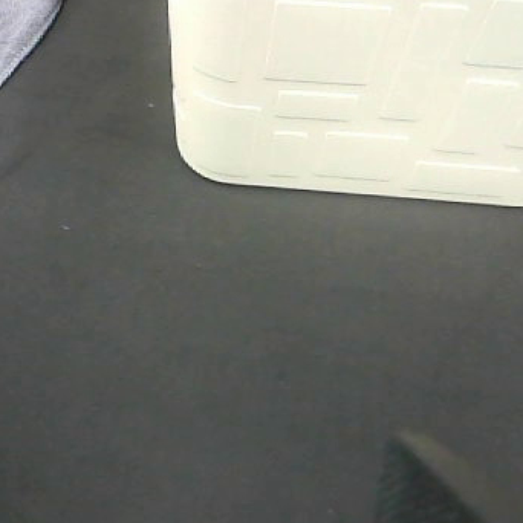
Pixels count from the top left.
The off-center distance of the white basket near (x=462, y=75) from the gripper centerline is 13 cm to the right.
The forward offset of the white basket near (x=462, y=75) from the gripper's fingertips along the approach axis is 24 cm.
The gripper, to aim squarely at the white basket near (x=462, y=75), must move in the image up.
